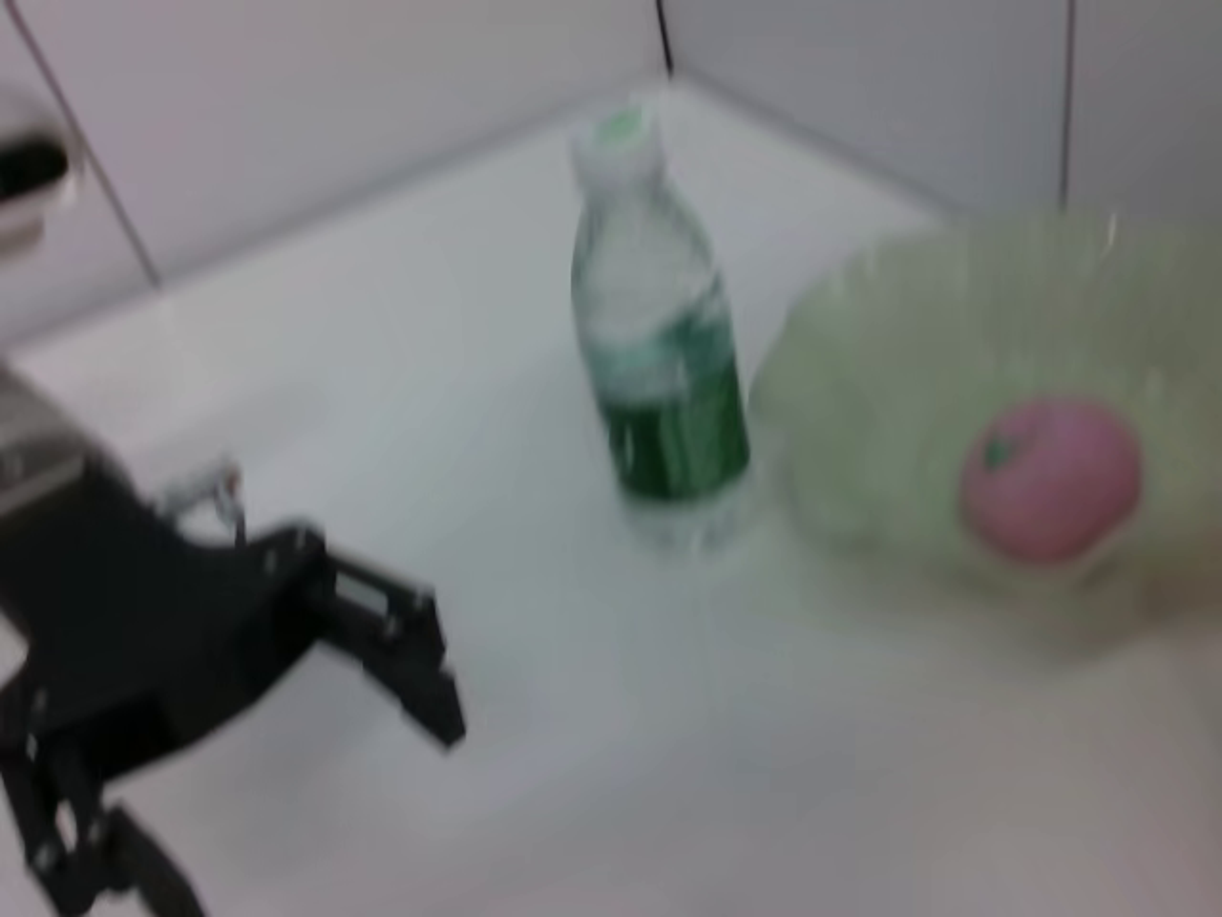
1. open gripper how much for the bottle?
approx. 5.6 centimeters
2. How long is the bottle please?
approx. 15.4 centimeters
3. In this picture, how far from the camera is the bottle?
approx. 42.9 centimeters
